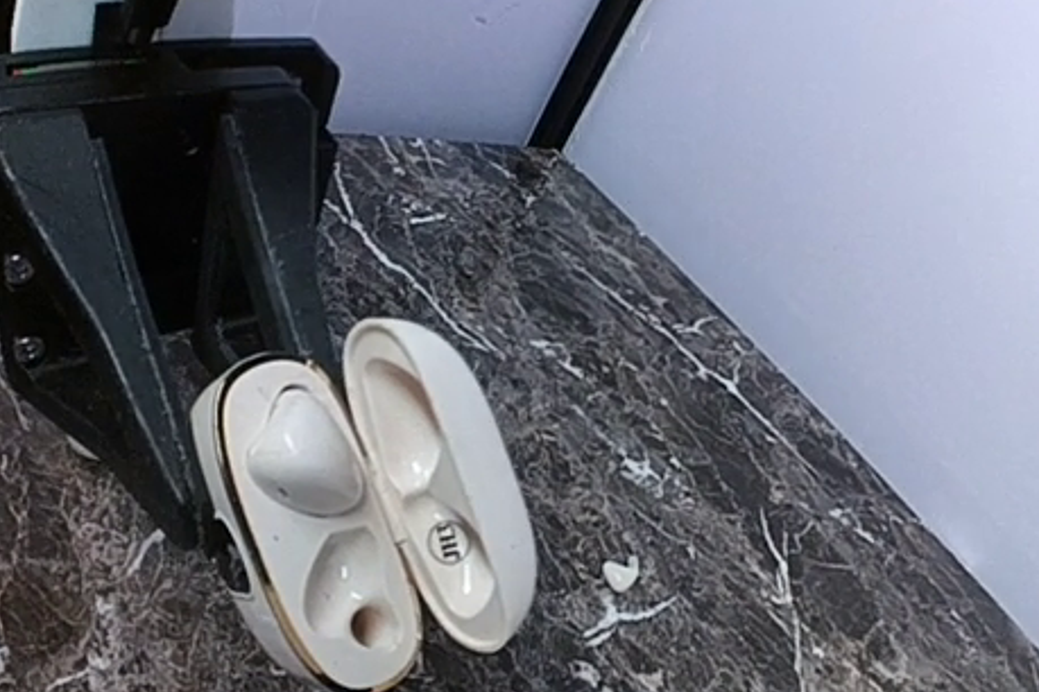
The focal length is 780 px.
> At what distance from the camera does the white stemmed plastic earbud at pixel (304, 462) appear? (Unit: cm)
10.0 cm
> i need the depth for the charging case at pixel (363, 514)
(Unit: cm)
11.0 cm
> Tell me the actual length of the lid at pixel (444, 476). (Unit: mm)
51 mm
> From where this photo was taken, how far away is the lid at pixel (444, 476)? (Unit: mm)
109 mm
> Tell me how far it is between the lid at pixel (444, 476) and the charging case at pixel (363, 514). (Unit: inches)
0.6 in
